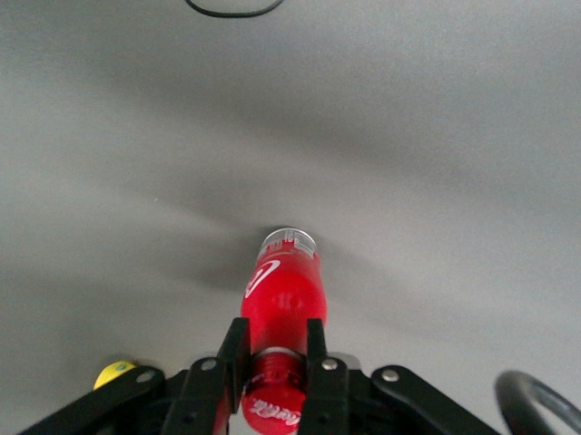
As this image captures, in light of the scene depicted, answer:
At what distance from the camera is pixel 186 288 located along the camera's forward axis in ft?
1.083

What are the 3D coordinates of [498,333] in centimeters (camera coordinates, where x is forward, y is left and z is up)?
(34.0, -20.0, -11.3)

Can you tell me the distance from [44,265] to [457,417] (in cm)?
36.6

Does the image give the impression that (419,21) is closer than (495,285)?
Yes

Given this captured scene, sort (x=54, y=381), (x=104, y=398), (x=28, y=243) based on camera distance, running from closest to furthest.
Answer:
(x=104, y=398) < (x=28, y=243) < (x=54, y=381)

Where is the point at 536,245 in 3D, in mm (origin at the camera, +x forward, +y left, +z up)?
(322, -224, -26)

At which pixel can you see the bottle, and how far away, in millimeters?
(282, 285), 195 millimeters

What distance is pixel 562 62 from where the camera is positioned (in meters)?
0.291

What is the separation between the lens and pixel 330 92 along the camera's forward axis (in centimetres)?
29.5

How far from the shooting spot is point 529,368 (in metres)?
0.348

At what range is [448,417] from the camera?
0.083 m

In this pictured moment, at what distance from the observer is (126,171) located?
1.011ft

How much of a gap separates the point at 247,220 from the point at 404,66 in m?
0.189

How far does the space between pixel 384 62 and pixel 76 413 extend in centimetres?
30.1

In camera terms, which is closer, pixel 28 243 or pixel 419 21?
pixel 419 21

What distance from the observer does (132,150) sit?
0.304m

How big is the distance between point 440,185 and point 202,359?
0.266m

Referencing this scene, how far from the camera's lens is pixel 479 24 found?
0.285 meters
